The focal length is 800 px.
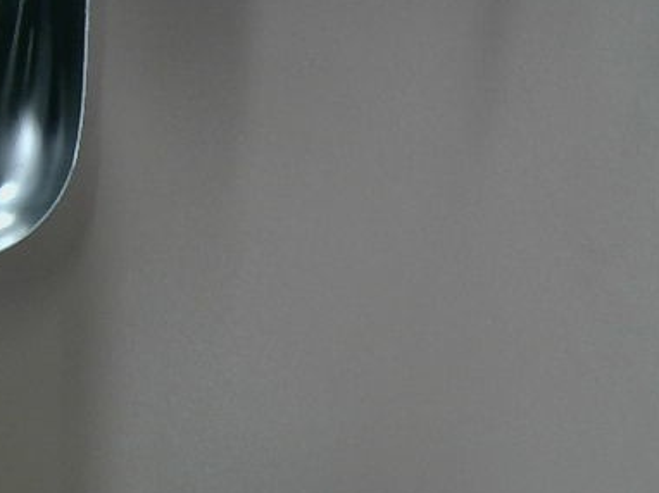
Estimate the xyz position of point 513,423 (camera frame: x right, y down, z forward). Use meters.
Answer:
(0.084, 0.081, 0.367)

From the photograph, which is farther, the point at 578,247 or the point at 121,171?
the point at 578,247

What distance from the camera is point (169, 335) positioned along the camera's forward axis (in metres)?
0.345

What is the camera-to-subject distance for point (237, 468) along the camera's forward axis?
361 mm

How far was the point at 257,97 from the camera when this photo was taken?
32.7 centimetres

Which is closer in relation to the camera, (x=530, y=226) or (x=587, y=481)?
(x=530, y=226)

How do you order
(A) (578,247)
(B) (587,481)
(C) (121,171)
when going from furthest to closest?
(B) (587,481)
(A) (578,247)
(C) (121,171)

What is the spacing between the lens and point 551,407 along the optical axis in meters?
0.367

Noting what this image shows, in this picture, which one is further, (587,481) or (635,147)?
(587,481)

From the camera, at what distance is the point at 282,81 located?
32.7 cm

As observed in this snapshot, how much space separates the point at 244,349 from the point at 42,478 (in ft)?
0.358

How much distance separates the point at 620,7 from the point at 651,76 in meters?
0.032

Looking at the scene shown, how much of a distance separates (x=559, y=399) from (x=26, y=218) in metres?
0.243

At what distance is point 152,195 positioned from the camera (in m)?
0.332

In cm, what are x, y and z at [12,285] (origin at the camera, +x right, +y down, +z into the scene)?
(-13.5, 1.6, 33.5)

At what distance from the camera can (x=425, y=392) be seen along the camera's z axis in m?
0.361

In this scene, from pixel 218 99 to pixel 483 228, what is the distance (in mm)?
126

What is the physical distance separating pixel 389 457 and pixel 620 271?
0.436 ft

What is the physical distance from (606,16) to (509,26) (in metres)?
0.040

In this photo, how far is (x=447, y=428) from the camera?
36.5 cm

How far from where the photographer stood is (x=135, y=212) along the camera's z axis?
333 millimetres

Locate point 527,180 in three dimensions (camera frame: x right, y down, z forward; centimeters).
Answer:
(8.4, -2.8, 34.4)

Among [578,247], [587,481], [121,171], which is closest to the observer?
[121,171]
